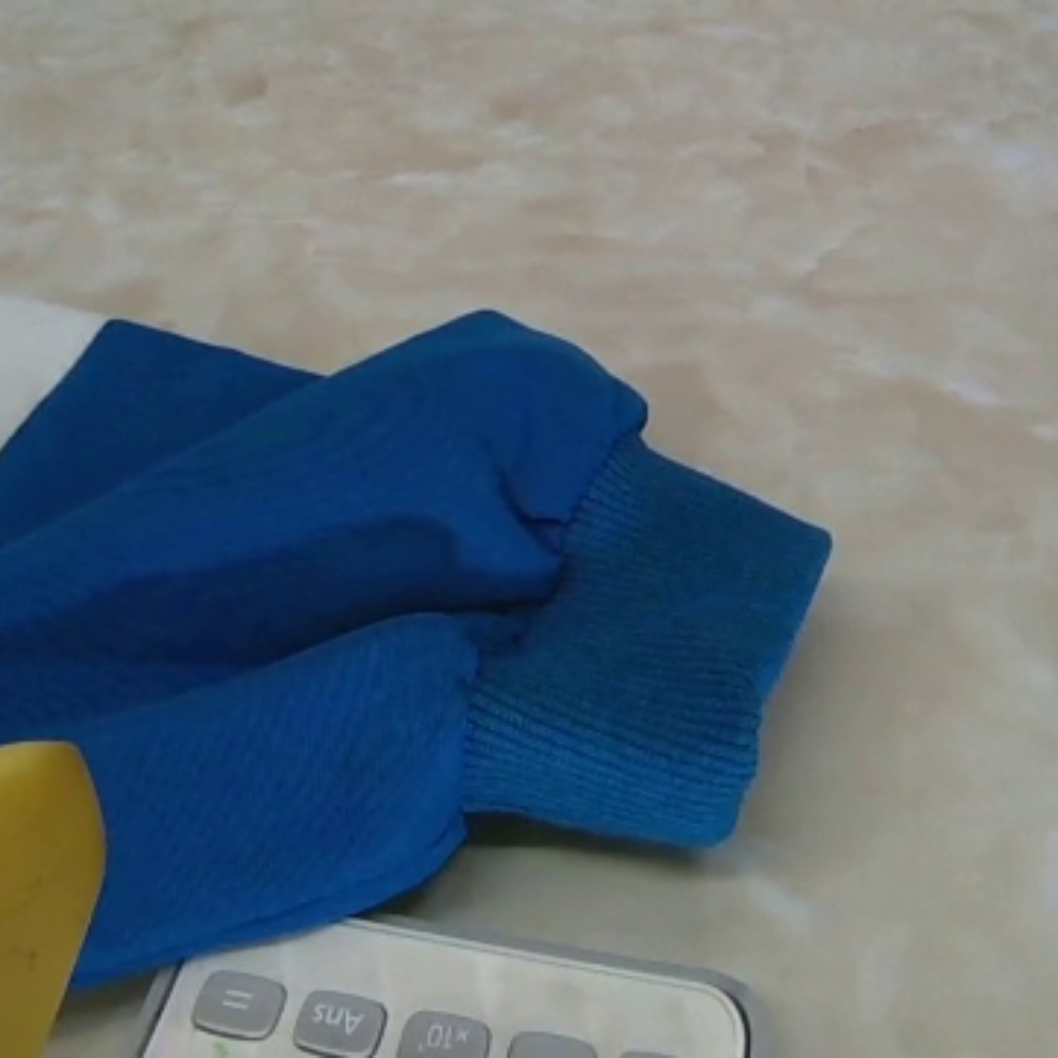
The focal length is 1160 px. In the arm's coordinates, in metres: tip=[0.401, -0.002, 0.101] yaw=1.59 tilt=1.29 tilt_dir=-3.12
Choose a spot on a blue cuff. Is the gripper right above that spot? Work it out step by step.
Blue cuff: at (637, 649)
Going straight down, the gripper lands: below the image
Offset right in the image ≈ -0.005 m
Offset up in the image ≈ 0.054 m
Image right, in the arm's axes = (cos(yaw), sin(yaw)) = (cos(1.59), sin(1.59)) = (-0.019, 1.000)
Image up, in the arm's axes = (-sin(yaw), cos(yaw)) = (-1.000, -0.019)
Move = offset right * image right + offset up * image up = -0.005 * (-0.019, 1.000) + 0.054 * (-1.000, -0.019) = (-0.054, -0.006) m
New position = tip + move = (0.401, -0.002) + (-0.054, -0.006) = (0.347, -0.008) m
Distance to move = sqrt((-0.054)^2 + (-0.006)^2) = 0.054 m
Lined up (within 0.02 m)? 0.054 >= 0.02, so no
